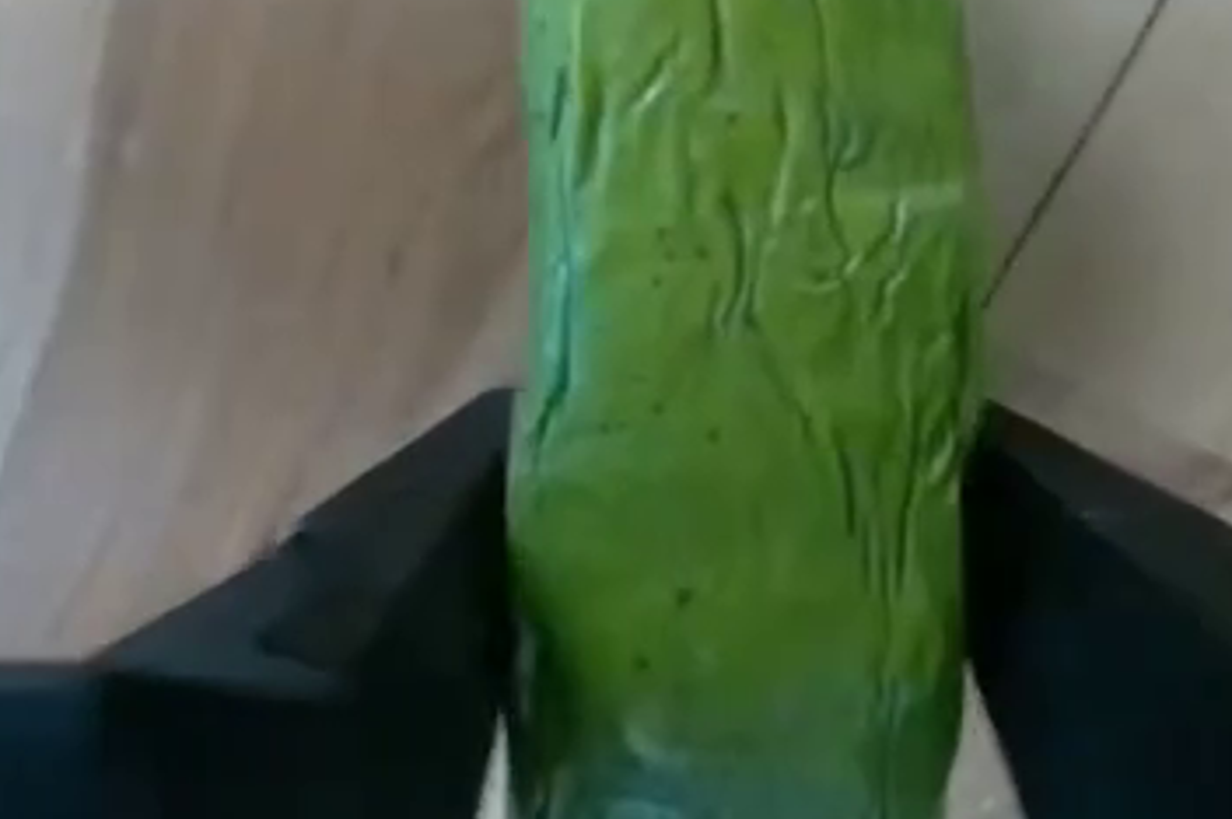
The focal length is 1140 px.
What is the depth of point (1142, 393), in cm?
10.9
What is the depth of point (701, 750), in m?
0.078
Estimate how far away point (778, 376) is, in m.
0.073
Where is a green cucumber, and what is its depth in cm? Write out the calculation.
Pixel: (743, 239)
Endpoints: (528, 233), (979, 248)
Span in the image = sqrt((979 - 528)^2 + (248 - 233)^2) = 451 px
Actual span ≈ 3.0 cm
Depth = focal length * actual span / span in the image = 1140 * 3.0 / 451 = 7.6 cm
